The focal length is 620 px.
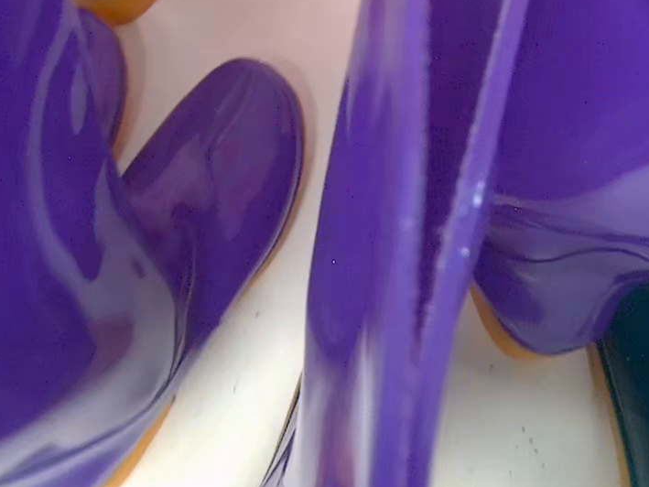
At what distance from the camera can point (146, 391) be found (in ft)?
0.869

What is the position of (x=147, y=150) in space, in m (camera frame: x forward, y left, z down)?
(0.329, 0.090, -0.046)

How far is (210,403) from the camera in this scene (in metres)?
0.331

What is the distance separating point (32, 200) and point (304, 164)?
0.710 ft

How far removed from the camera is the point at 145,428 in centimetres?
29.6

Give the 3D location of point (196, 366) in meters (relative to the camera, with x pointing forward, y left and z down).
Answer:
(0.337, 0.066, 0.059)

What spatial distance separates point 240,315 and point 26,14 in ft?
0.716

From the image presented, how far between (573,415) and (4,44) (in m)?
0.299

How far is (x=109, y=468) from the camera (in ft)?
0.945

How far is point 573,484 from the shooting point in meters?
0.309

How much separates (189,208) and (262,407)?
103mm

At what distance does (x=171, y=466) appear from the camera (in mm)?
321

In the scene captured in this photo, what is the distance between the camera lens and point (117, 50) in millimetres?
377

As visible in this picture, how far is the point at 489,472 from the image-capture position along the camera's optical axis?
1.031 feet

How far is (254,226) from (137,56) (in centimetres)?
16.1

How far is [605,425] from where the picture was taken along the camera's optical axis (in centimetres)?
31.8

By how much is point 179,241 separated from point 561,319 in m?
0.183

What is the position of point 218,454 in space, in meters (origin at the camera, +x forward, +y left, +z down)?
(0.322, 0.051, 0.097)
